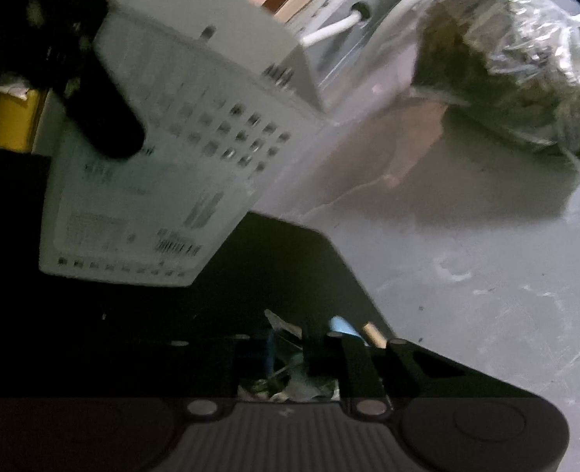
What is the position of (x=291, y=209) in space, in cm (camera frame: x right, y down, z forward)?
(0.4, -4.7, 51.4)

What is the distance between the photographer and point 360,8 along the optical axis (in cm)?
40.9

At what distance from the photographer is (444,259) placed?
12.86 inches

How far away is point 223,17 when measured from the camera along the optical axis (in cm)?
12.9

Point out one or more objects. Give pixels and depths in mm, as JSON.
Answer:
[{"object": "black mat", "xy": [283, 264], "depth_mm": 300}]

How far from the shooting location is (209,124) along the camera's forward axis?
0.108 m

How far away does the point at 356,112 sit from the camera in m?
0.452

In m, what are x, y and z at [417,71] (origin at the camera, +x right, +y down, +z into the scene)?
(0.143, -0.187, 0.264)

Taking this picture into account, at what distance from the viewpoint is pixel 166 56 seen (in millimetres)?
77

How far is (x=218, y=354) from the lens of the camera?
0.262 feet

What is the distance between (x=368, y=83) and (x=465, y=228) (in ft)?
0.980

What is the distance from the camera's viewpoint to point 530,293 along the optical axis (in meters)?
0.244

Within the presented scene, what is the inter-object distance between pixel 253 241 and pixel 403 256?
0.670 ft

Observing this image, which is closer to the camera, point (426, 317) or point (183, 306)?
point (183, 306)

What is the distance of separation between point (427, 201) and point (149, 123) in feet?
1.155

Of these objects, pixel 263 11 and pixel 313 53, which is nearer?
pixel 263 11

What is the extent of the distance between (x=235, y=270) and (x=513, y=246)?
31.5cm

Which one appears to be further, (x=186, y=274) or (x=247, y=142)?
(x=186, y=274)
